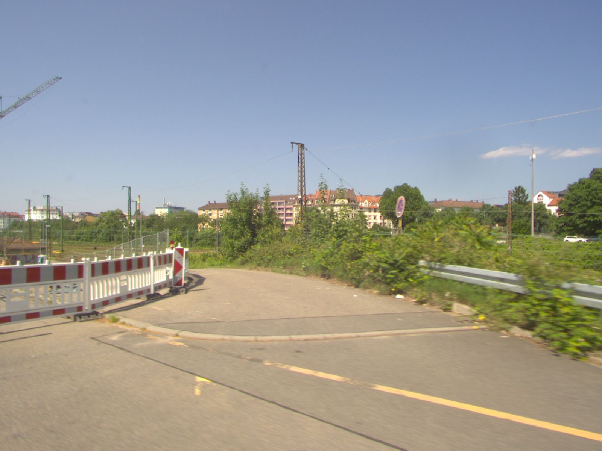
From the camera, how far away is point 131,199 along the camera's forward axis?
230 ft

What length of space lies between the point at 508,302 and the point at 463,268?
1292 millimetres

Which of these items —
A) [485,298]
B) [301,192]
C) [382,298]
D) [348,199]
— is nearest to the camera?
[485,298]

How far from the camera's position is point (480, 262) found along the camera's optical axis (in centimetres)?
778

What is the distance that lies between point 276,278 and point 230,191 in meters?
13.4

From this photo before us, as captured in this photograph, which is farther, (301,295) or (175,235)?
(175,235)

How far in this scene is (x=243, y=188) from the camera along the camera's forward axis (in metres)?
25.0

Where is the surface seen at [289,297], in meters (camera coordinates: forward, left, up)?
(8.88, 0.27, -1.67)

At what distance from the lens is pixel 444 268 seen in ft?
26.7

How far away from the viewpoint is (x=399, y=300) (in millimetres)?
8374

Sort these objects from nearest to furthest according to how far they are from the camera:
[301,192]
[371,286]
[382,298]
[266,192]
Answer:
[382,298], [371,286], [266,192], [301,192]

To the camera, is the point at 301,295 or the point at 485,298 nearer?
the point at 485,298

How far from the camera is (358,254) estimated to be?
11.6 meters

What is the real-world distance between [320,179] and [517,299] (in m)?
12.4

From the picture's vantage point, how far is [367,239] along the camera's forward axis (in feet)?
39.0

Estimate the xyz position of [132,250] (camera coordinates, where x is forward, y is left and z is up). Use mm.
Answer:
(25706, 11775, -1651)

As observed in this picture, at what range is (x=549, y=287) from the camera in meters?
5.55

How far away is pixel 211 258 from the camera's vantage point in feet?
84.4

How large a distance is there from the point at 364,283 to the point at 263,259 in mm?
8659

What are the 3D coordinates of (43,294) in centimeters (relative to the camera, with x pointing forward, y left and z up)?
(916, 644, -165)

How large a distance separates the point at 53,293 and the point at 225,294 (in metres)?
4.59

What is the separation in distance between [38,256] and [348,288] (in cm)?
7976

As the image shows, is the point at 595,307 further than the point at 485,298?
No
